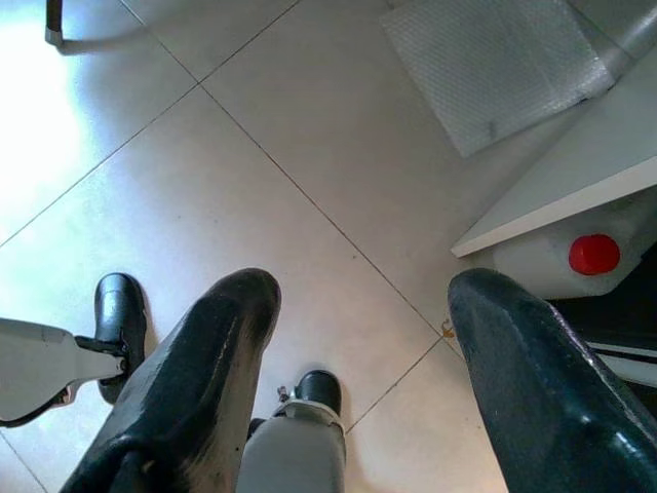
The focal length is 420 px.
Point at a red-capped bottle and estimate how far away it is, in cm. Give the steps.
Pixel: (593, 254)
Edge pixels: (591, 234), (596, 274)
Size in pixels = sqrt((596 - 591)**2 + (274 - 234)**2) = 40 px
Physical size ~ 4.2 cm
Depth = focal length * physical size / size in pixels = 420 * 4.2 / 40 = 44.1 cm
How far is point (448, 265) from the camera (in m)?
0.622
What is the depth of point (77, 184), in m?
0.618
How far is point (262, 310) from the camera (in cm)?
8.7
